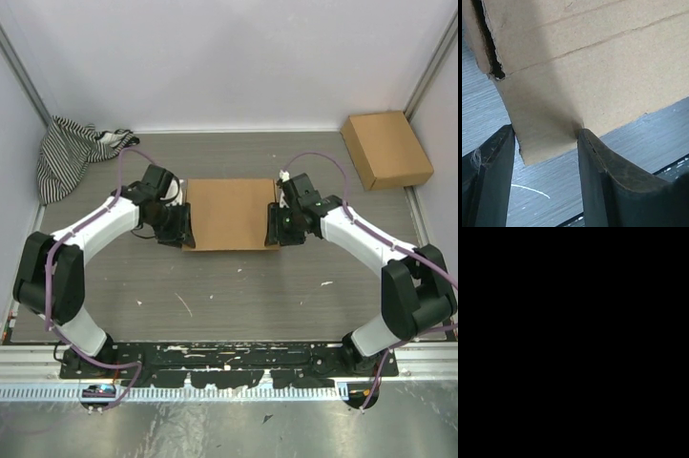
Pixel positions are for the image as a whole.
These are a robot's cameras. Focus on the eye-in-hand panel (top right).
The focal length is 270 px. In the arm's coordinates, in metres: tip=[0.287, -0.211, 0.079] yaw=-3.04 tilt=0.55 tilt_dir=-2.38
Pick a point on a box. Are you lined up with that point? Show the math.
Box: at (617, 19)
Going straight down, the gripper lands at: (543, 127)
Offset right in the image ≈ 0.037 m
Offset up in the image ≈ 0.057 m
Image right, in the arm's axes = (cos(yaw), sin(yaw)) = (cos(-3.04), sin(-3.04)) = (-0.995, -0.101)
Image up, in the arm's axes = (-sin(yaw), cos(yaw)) = (0.101, -0.995)
Move = offset right × image right + offset up × image up = 0.037 × (-0.995, -0.101) + 0.057 × (0.101, -0.995) = (-0.031, -0.060) m
Target = tip + move = (0.287, -0.211) + (-0.031, -0.060) = (0.256, -0.271) m
Distance to move = √((-0.031)² + (-0.060)²) = 0.068 m
Lined up (within 0.02 m)? 0.068 ≥ 0.02, so no
